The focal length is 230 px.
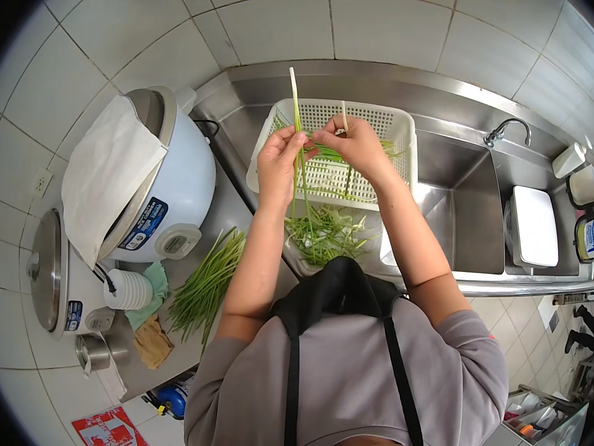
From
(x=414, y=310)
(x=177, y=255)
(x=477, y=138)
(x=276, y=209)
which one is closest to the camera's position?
(x=414, y=310)

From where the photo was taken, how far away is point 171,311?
1.732 ft

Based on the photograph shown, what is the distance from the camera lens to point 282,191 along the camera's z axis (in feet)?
1.040

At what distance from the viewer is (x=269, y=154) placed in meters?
0.317

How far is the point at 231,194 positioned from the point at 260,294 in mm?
439

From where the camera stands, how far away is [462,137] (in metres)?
0.578

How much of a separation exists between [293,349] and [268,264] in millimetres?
144

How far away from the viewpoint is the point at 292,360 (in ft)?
0.701

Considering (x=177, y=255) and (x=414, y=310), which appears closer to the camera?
(x=414, y=310)

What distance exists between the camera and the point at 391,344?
8.06 inches

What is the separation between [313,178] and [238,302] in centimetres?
40.4

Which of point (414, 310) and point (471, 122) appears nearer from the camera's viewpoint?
point (414, 310)

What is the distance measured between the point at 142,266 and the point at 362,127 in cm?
70.6

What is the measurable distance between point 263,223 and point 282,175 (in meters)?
0.073

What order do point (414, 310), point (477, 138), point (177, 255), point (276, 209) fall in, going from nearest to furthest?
point (414, 310) < point (276, 209) < point (177, 255) < point (477, 138)

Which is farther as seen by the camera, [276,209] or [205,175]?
[205,175]

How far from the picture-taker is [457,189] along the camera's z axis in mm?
834

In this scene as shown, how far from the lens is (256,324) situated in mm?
338

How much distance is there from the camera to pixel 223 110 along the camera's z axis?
73.2 cm

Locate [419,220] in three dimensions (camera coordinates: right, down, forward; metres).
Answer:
(0.180, -0.004, 0.301)

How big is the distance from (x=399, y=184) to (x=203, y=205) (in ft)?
1.489

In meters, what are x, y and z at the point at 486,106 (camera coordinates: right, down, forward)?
(0.661, -0.422, 0.516)

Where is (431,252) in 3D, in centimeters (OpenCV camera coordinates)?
(20.8, 4.5, 30.7)
